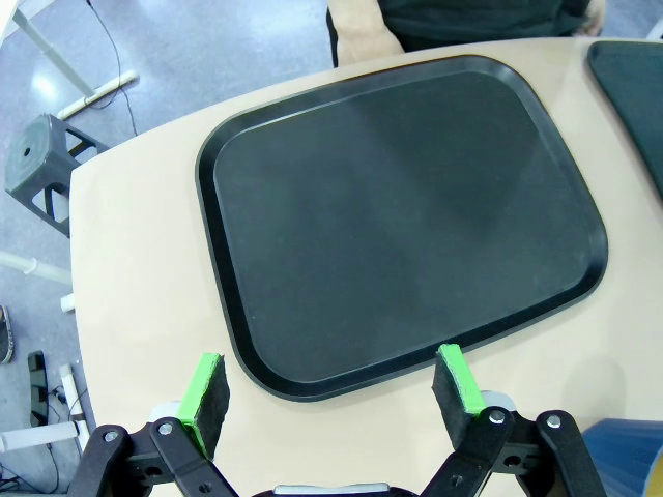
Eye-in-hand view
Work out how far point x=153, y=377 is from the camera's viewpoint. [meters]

0.297 meters.

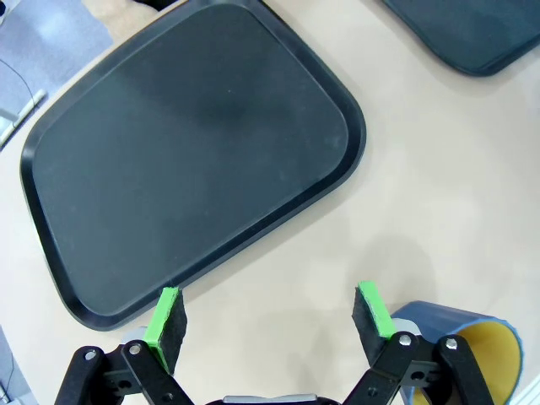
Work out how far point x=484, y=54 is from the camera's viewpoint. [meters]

0.250 meters.

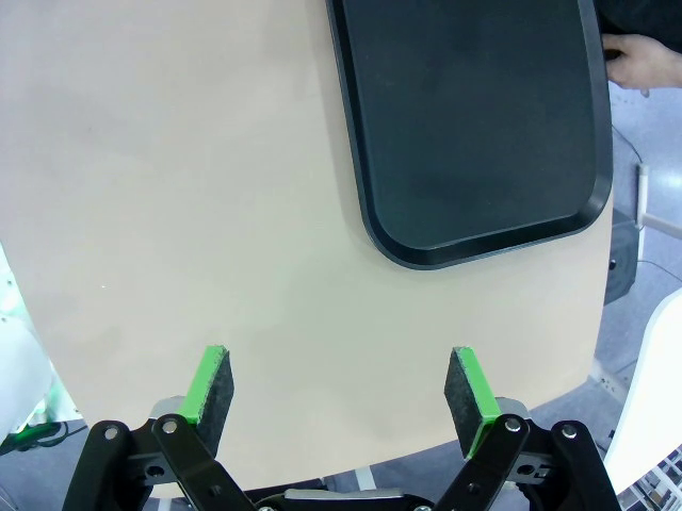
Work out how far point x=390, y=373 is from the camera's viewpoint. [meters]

0.357 meters.

